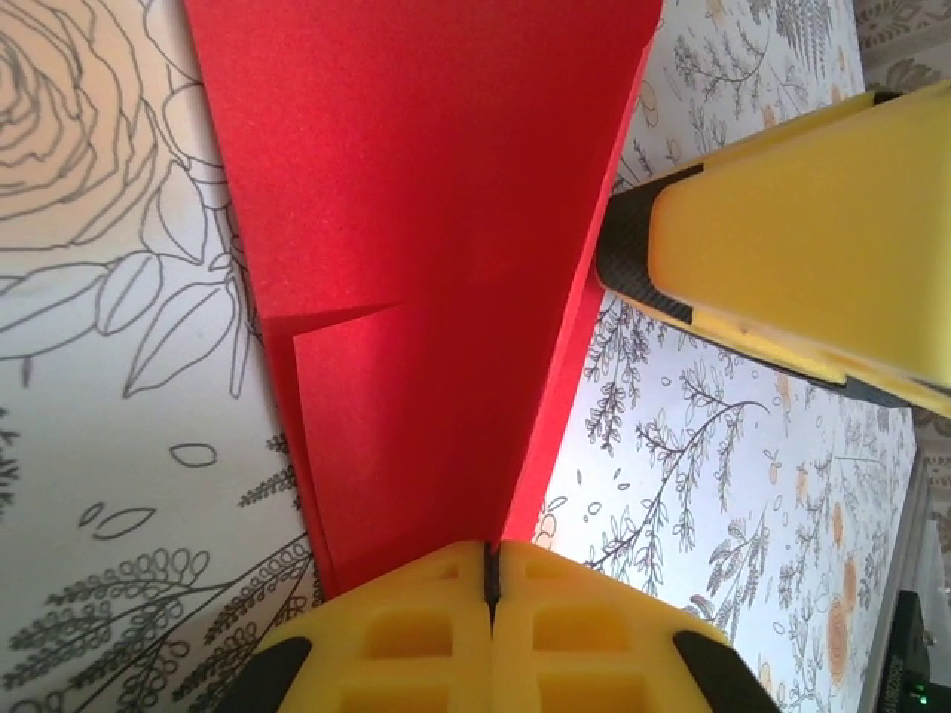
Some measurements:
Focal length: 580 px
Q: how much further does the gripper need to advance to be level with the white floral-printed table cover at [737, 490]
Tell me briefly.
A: 9.2 centimeters along the approach axis.
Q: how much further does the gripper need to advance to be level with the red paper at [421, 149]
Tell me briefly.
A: 2.9 centimeters along the approach axis.
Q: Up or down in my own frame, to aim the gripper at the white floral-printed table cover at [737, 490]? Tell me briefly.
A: Go down.
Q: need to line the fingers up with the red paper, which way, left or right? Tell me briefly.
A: For the red paper, it's left.
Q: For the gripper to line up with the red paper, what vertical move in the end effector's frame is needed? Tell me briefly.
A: Go 6.1 centimeters up.
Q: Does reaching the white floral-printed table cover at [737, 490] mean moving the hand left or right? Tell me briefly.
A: The white floral-printed table cover at [737, 490]? right.
